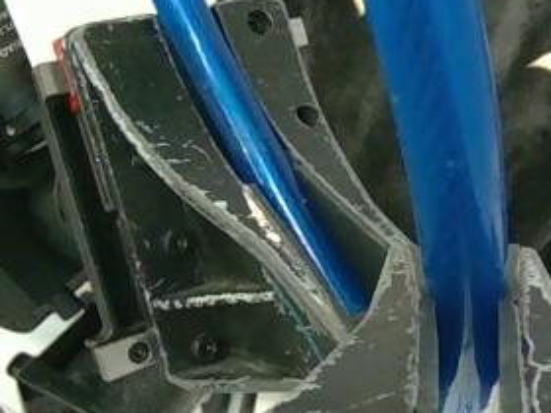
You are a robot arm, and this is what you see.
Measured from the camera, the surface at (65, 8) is 249 mm away.
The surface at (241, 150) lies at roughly 221 mm from the camera.
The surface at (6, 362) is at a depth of 453 mm.
